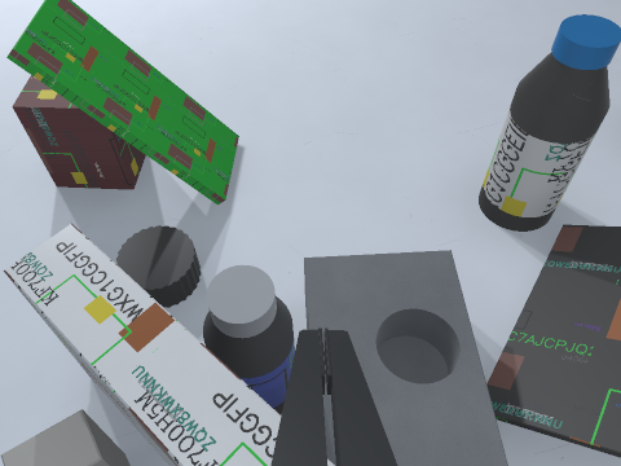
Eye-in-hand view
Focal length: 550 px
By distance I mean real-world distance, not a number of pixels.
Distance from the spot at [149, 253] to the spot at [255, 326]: 14.1 centimetres
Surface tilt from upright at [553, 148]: 0°
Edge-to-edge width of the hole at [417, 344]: 4.2 centimetres
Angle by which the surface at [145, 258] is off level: 0°
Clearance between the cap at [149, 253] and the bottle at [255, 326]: 5.5 centimetres
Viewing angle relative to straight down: 38°
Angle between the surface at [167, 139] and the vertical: 41°
